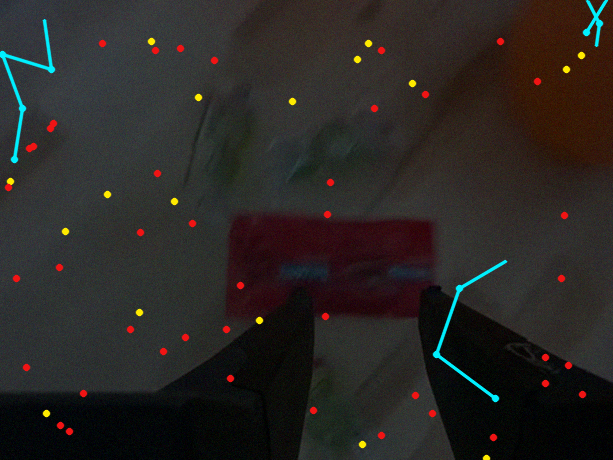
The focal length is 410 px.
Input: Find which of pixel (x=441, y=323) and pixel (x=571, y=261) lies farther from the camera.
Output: pixel (x=571, y=261)
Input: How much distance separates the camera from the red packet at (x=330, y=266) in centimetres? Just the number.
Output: 21.9
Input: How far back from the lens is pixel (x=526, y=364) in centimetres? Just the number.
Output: 6.4
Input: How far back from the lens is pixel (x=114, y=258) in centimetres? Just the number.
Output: 21.3
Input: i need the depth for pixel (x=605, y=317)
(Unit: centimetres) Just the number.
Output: 22.9
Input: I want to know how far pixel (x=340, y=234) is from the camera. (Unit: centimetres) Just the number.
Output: 22.1
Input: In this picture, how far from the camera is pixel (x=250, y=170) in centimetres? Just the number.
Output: 22.1
